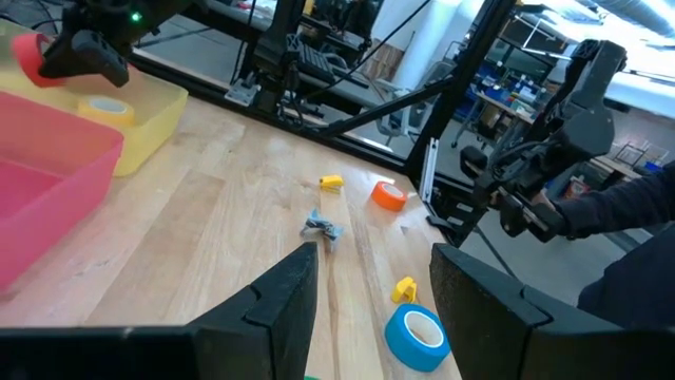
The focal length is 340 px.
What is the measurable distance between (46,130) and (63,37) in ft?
0.439

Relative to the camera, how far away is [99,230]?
0.306 meters

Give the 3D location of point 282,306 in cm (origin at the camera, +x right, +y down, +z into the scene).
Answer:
(-1.1, 2.2, 6.7)

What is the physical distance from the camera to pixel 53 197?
9.27 inches

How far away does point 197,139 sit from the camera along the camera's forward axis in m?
0.531

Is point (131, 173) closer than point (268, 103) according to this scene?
Yes

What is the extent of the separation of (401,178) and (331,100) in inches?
15.62

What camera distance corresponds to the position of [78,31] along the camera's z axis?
15.00 inches

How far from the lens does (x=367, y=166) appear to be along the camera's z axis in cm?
74.9

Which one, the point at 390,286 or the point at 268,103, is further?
the point at 268,103

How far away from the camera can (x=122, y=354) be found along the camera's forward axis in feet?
0.119

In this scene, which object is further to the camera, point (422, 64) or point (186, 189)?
point (422, 64)

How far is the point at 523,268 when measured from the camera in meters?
2.769

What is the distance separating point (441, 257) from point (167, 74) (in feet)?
2.446

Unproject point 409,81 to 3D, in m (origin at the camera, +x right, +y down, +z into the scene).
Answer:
(0.983, -1.583, 4.819)

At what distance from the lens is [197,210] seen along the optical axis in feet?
1.270

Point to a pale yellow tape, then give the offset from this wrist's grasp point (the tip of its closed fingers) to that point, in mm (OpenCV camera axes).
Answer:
[105,106], offset (-314, -133, 330)

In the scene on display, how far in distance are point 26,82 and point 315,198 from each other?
1.390 ft
